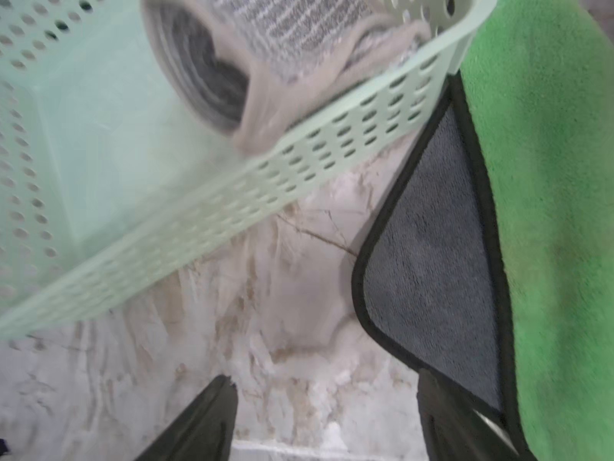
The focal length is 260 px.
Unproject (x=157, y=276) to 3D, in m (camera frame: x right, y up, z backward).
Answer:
(-0.110, -0.032, -0.201)

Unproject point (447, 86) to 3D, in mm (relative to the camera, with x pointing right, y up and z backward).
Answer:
(95, 90, -168)

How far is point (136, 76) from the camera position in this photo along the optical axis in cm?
24.6

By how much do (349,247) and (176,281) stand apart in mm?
141

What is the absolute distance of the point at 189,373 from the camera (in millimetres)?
202

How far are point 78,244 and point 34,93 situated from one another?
0.151 meters

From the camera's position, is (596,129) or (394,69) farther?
(596,129)

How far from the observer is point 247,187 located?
13.8 centimetres

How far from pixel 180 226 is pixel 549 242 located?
8.18 inches

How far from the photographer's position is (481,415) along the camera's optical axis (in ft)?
0.477

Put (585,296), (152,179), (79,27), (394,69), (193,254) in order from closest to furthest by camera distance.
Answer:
(394,69)
(585,296)
(193,254)
(152,179)
(79,27)

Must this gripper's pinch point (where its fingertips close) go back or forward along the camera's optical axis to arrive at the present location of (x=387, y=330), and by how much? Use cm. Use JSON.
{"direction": "forward", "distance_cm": 7.2}

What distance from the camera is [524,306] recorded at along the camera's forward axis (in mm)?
140

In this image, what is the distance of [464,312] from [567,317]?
0.052 m

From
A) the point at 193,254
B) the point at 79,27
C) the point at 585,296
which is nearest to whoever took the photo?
the point at 585,296

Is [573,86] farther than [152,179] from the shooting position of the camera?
No

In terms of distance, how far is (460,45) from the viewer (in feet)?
0.355

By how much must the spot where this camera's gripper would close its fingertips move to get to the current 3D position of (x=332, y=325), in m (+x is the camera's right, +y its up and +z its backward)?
(0.010, -0.008, -0.082)

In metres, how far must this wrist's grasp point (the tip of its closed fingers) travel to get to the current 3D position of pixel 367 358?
0.085

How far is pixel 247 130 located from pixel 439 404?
95 mm

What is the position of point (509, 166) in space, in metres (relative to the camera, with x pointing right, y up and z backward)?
(0.124, 0.036, -0.149)

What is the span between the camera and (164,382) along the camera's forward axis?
0.682 feet

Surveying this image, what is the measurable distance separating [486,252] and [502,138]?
0.220ft

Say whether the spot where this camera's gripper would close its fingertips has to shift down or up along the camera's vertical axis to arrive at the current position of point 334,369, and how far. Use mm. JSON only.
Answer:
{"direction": "down", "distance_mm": 35}

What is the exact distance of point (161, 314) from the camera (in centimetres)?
21.6

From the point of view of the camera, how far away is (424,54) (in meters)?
0.099

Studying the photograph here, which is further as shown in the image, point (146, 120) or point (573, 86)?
point (146, 120)
